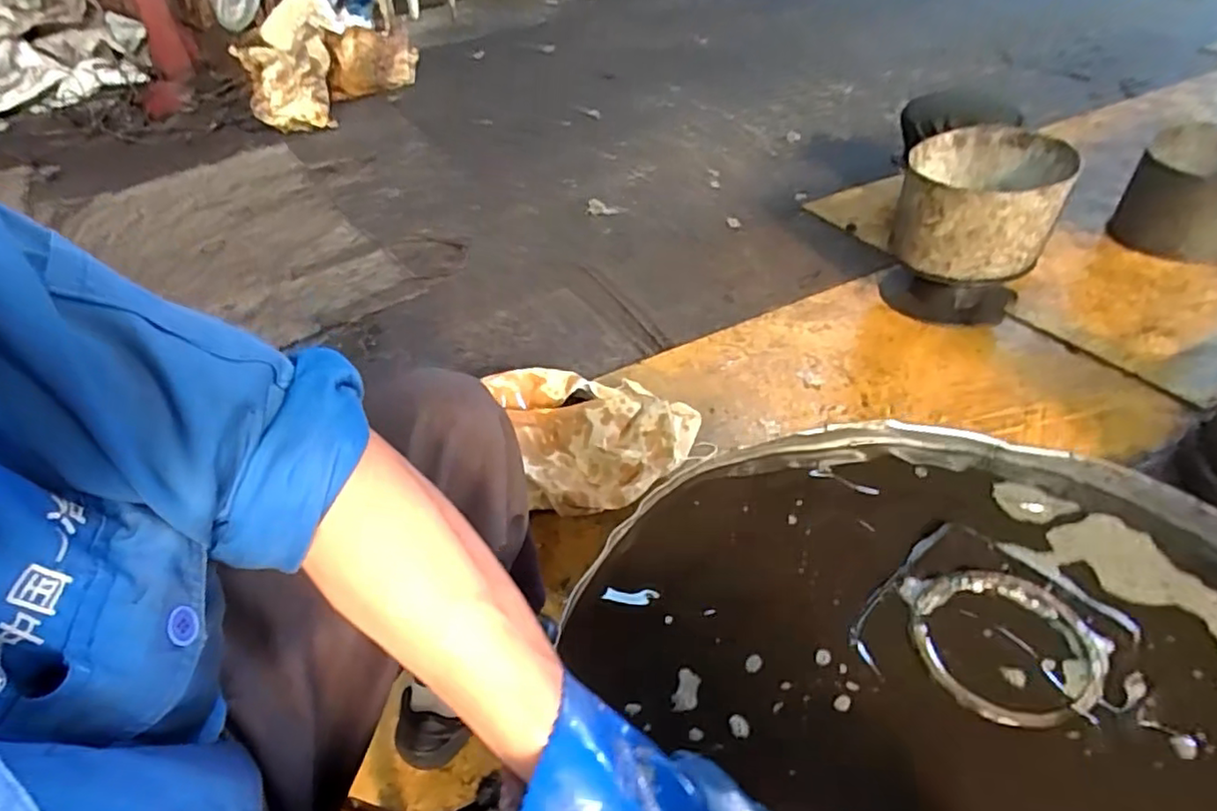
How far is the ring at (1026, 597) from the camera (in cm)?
47.2
